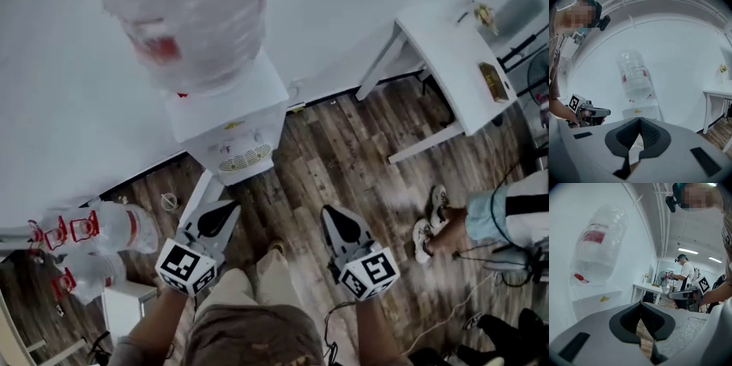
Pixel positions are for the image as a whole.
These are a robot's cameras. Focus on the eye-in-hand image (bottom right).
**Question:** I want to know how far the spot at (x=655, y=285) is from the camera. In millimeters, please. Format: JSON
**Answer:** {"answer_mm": 1381}

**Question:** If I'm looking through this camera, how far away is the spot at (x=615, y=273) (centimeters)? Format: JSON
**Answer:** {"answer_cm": 63.2}

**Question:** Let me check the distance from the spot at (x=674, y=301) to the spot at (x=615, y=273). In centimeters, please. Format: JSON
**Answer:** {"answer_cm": 64.1}

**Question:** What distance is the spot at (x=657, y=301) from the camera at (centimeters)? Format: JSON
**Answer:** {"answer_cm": 95.8}

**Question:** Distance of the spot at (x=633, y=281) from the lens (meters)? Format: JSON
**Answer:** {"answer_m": 1.108}

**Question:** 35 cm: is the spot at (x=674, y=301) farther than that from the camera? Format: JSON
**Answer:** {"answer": false}

